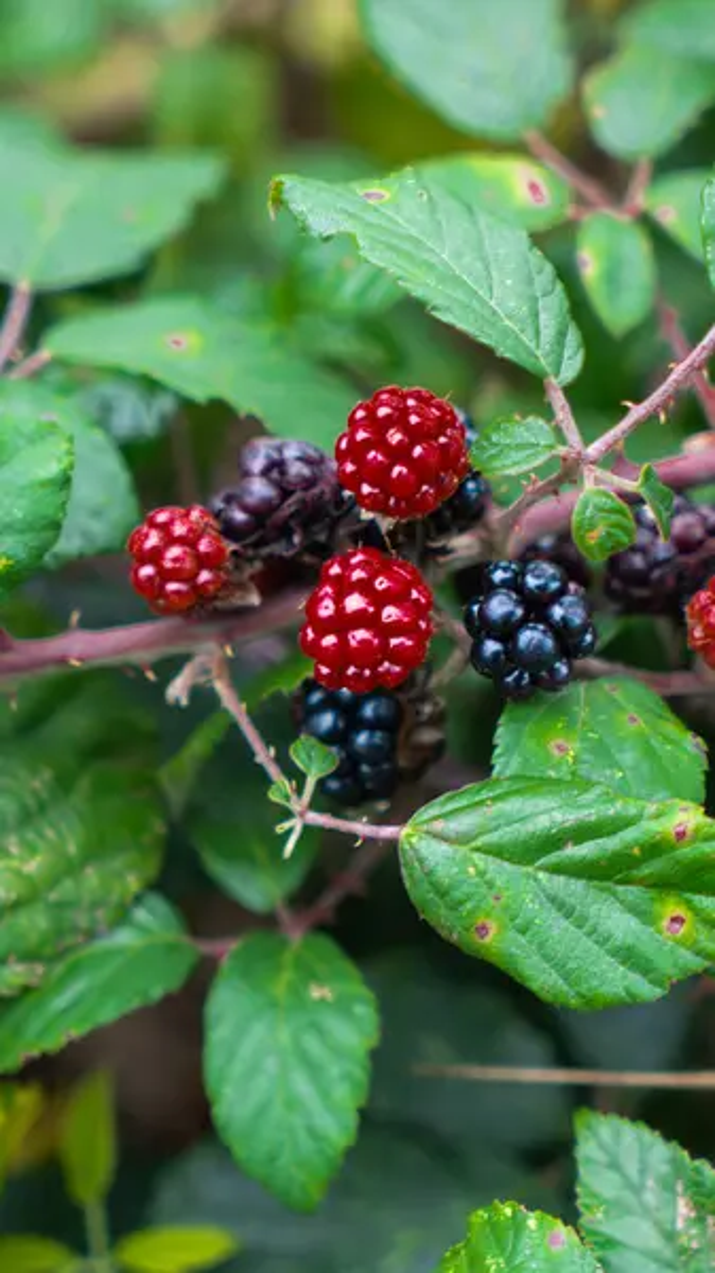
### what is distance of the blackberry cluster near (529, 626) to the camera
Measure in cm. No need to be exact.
24 centimeters

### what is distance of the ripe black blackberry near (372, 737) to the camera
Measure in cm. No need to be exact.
26 centimeters

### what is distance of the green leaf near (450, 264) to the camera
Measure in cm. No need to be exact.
25 centimeters

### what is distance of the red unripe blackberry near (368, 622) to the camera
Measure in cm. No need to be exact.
23 centimeters

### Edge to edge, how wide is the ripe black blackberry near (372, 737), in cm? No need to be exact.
2 centimeters

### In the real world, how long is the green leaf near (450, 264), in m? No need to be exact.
0.04 meters

